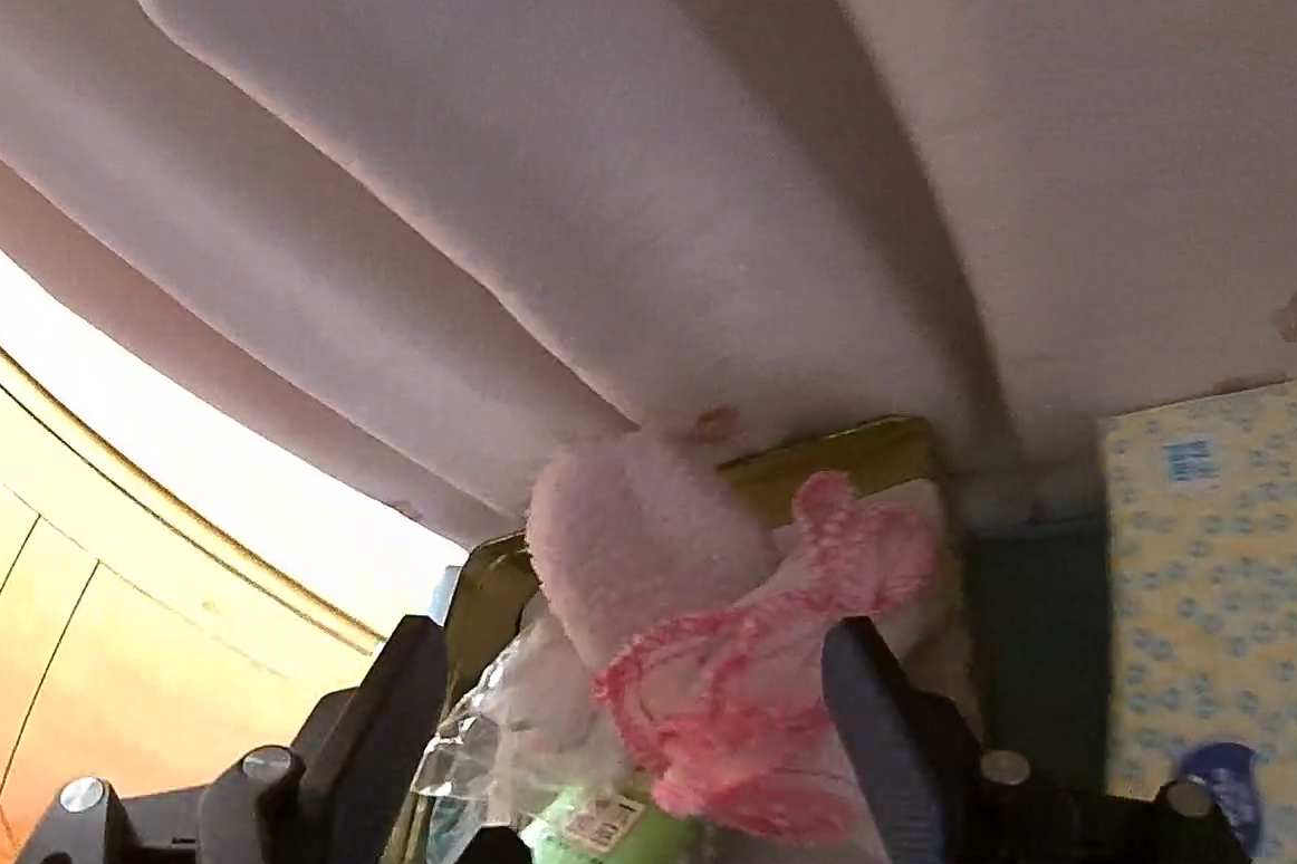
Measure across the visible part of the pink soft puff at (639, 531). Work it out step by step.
True span: about 6.8 cm
Edge pixels: (542, 583), (726, 487)
Apparent span = sqrt((726 - 542)^2 + (583 - 487)^2) = 208 px
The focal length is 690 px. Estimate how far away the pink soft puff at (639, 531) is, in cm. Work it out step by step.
Distance from the camera = focal length * true span / apparent span = 690 * 6.8 / 208 = 22.6 cm
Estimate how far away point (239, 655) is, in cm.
99.6
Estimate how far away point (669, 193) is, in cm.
13.2
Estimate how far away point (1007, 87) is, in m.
0.09
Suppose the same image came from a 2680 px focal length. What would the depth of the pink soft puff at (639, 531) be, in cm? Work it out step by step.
Distance from the camera = focal length * true span / apparent span = 2680 * 6.8 / 208 = 87.6 cm
